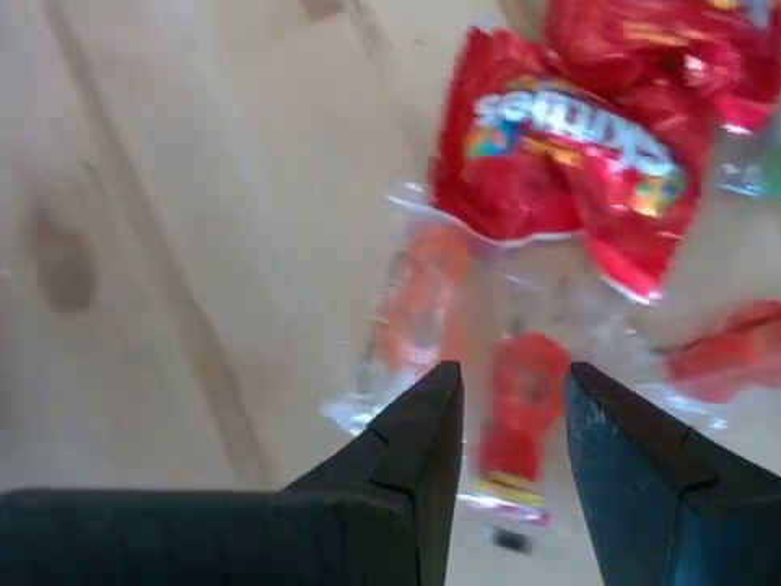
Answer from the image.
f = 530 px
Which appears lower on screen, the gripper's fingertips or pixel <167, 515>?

Pixel <167, 515>.

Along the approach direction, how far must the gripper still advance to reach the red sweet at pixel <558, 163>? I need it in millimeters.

Approx. 48 mm.

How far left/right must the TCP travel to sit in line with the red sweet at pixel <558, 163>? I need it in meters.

0.013 m to the right.

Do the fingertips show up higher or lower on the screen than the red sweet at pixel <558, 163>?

Lower.

